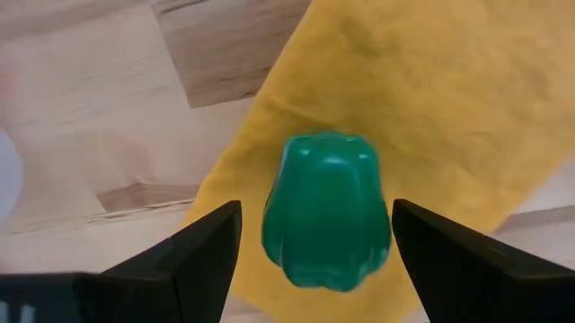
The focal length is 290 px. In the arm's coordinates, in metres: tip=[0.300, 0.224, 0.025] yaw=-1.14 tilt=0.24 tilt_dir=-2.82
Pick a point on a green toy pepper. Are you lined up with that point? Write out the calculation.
Green toy pepper: at (326, 232)
Going straight down, the gripper lands at: (320, 212)
Offset right in the picture: about 0.000 m
Offset up in the picture: about 0.005 m, after correcting for the viewing angle (in raw pixels, the point is below the landing spot)
Picture right, in the arm's axes = (cos(yaw), sin(yaw)) = (cos(-1.14), sin(-1.14)) = (0.418, -0.909)
Picture up, in the arm's axes = (-sin(yaw), cos(yaw)) = (0.909, 0.418)
Move = offset right * picture right + offset up * picture up = 0.000 * (0.418, -0.909) + 0.005 * (0.909, 0.418) = (0.005, 0.002) m
Goal = tip + move = (0.300, 0.224) + (0.005, 0.002) = (0.305, 0.226) m
Length of the move = sqrt(0.005^2 + 0.002^2) = 0.005 m
Lined up (within 0.02 m)? 0.005 < 0.02, so yes
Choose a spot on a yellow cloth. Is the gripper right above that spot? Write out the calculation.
Yellow cloth: at (437, 76)
Going straight down, the gripper lands at: (320, 212)
Offset right in the picture: about 0.038 m
Offset up in the picture: about 0.045 m
Picture right, in the arm's axes = (cos(yaw), sin(yaw)) = (cos(-1.14), sin(-1.14)) = (0.418, -0.909)
Picture up, in the arm's axes = (-sin(yaw), cos(yaw)) = (0.909, 0.418)
Move = offset right * picture right + offset up * picture up = 0.038 * (0.418, -0.909) + 0.045 * (0.909, 0.418) = (0.057, -0.016) m
Goal = tip + move = (0.300, 0.224) + (0.057, -0.016) = (0.357, 0.208) m
Length of the move = sqrt(0.057^2 + (-0.016)^2) = 0.059 m
Lined up (within 0.02 m)? 0.059 >= 0.02, so no
